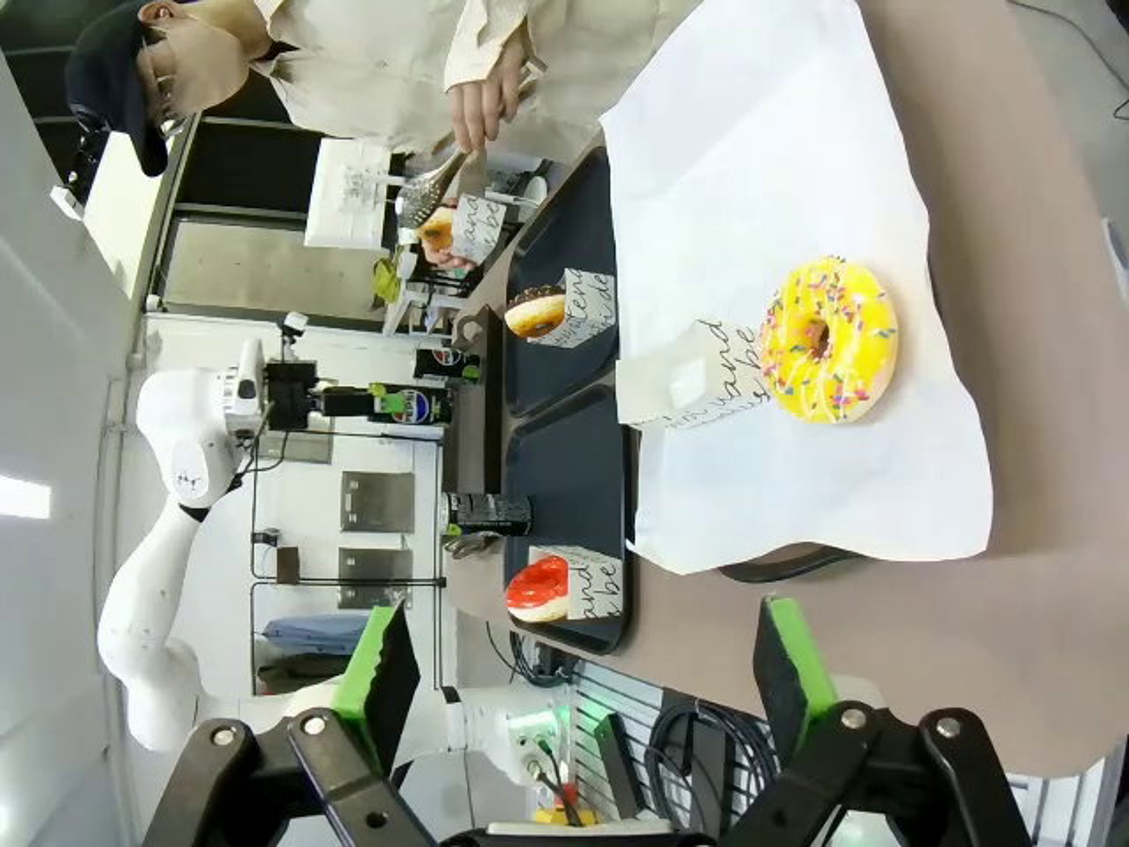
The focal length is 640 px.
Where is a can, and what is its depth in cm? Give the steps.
Position in the image: (468, 516)
Endpoints: (441, 514), (531, 514)
Apparent size = 531 - 441 = 90 px
Real size ≈ 11.3 cm
Distance from the camera = focal length * real size / apparent size = 640 * 11.3 / 90 = 80.4 cm
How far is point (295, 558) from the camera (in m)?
4.068
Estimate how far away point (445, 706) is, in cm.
104.6
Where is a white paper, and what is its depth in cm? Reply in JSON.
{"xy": [759, 150], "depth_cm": 41.0}
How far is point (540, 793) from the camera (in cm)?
101.2
